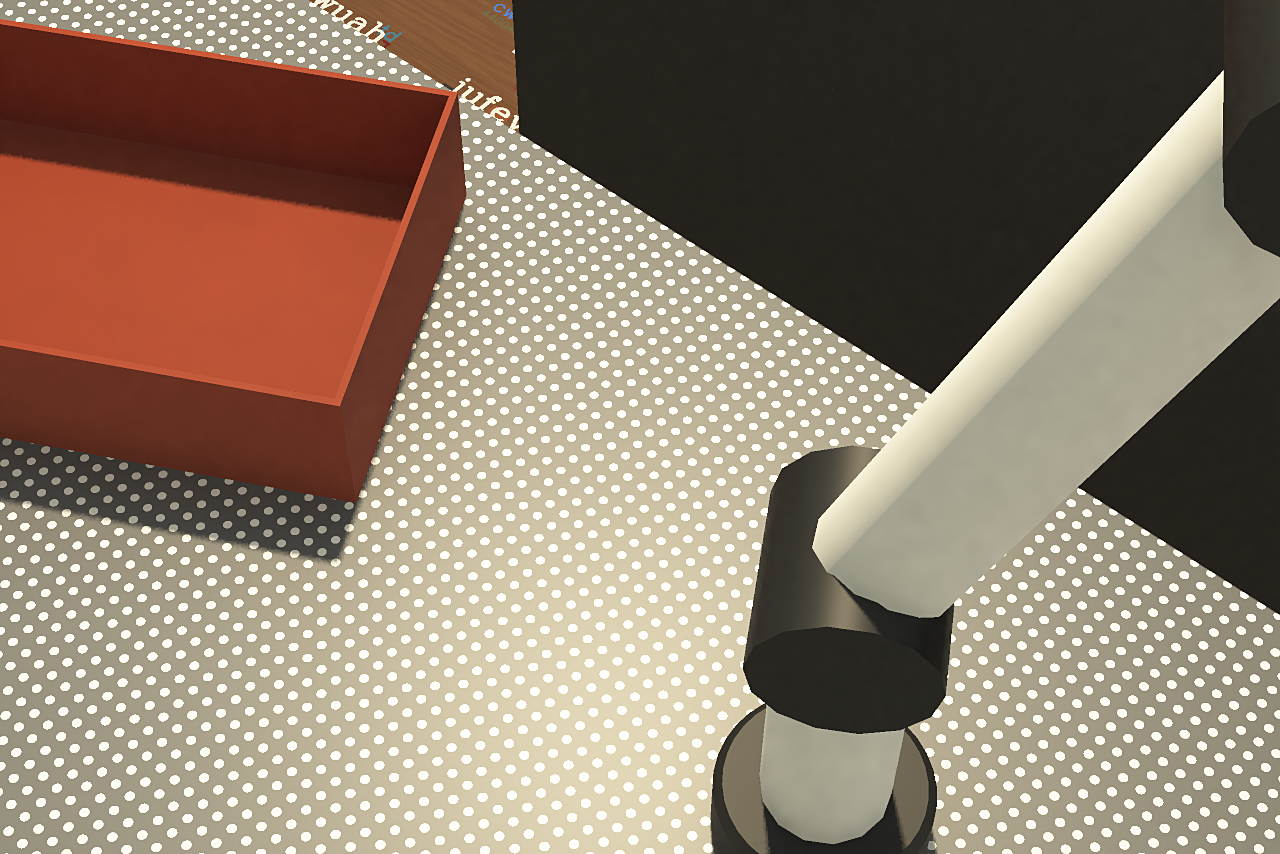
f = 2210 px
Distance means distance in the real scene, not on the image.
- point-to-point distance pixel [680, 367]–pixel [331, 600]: 21.3 cm
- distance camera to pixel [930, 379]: 173.2 cm
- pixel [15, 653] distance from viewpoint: 100.4 cm
